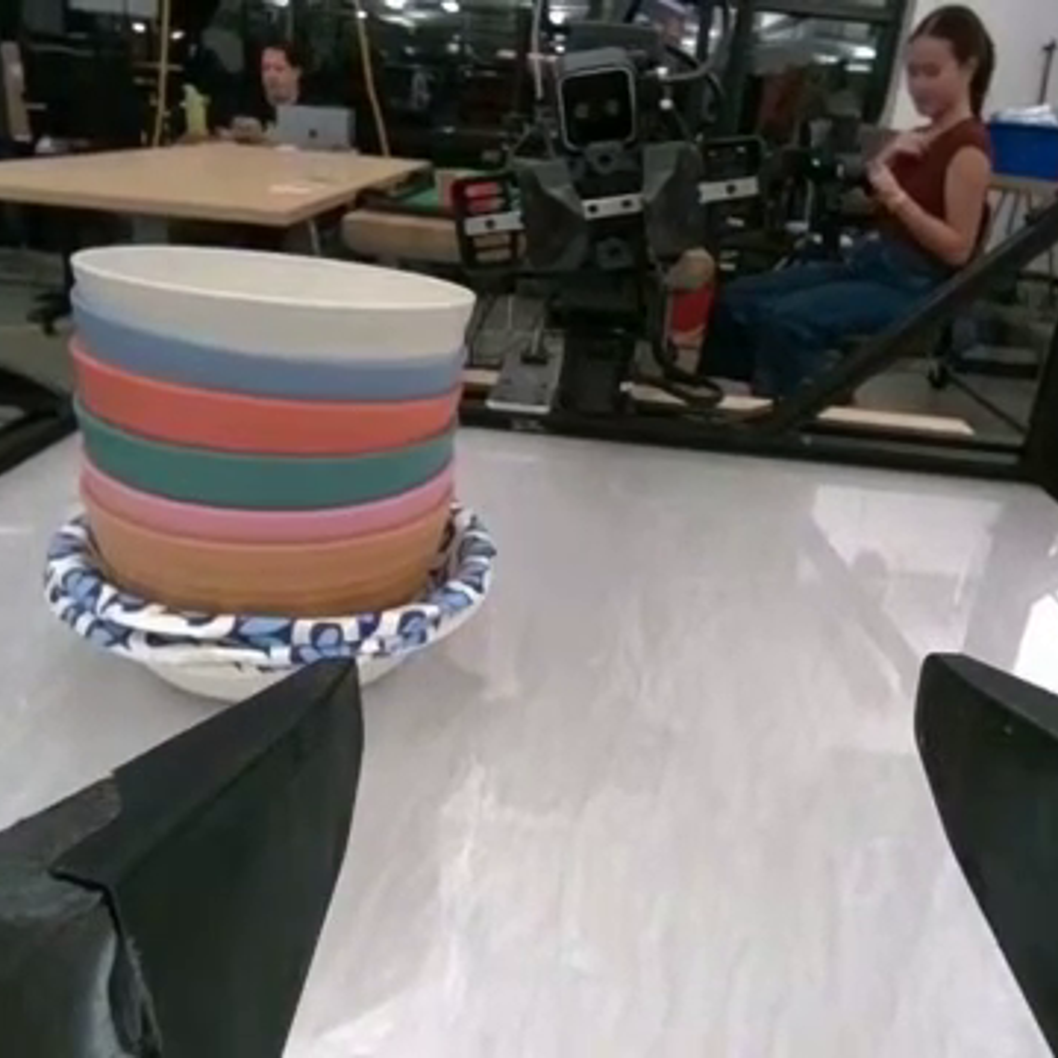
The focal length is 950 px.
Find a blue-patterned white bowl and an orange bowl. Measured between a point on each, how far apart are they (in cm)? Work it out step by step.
Blue-patterned white bowl: at (221, 656), depth ≈ 36.3 cm
Orange bowl: at (357, 574), depth ≈ 39.1 cm
Gap across the image ≈ 5.5 cm
Depth gap = 39.1 - 36.3 = 2.8 cm
Total distance = √(gap across the image² + depth gap²) = √(5.5² + 2.8²) = 6.2 cm
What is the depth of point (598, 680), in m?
0.447
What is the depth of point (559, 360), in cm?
84.8
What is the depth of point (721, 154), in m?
0.590
